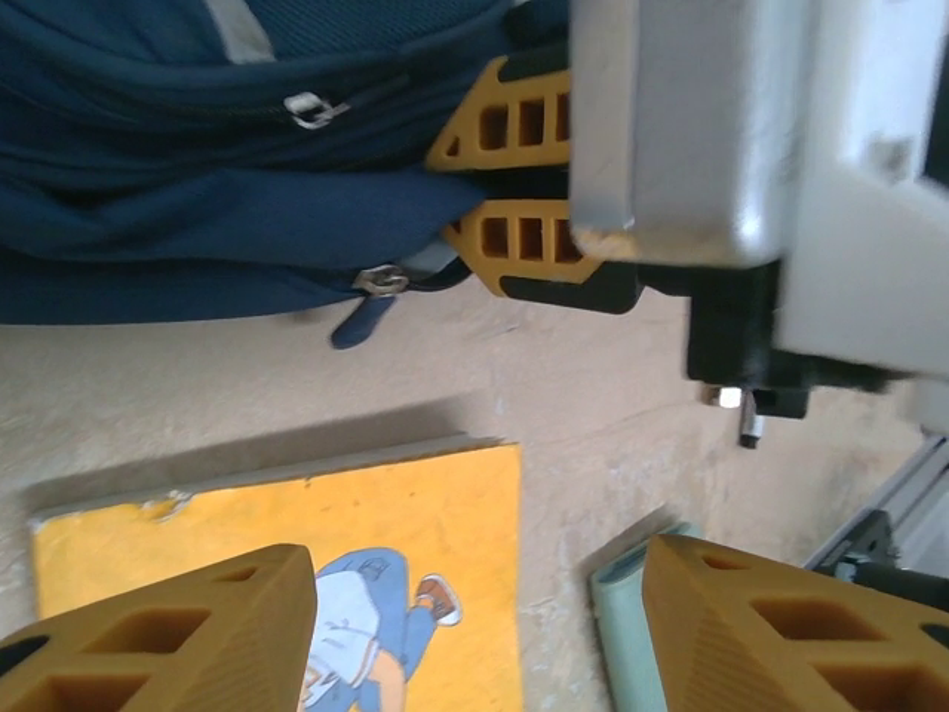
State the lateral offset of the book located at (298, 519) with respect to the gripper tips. left: 5.3 cm
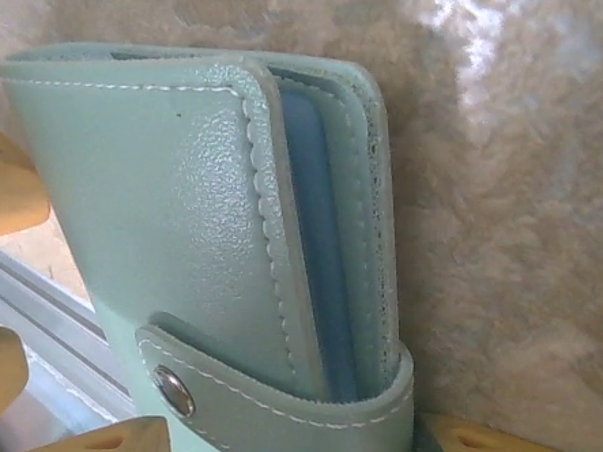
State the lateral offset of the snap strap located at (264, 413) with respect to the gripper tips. left: 0.5 cm
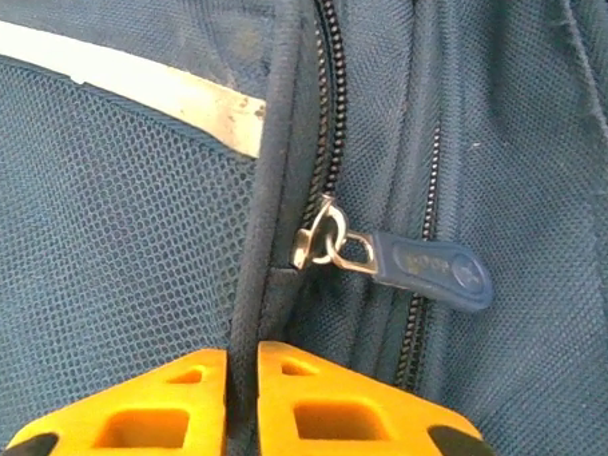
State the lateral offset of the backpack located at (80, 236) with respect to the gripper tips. left: 3.7 cm
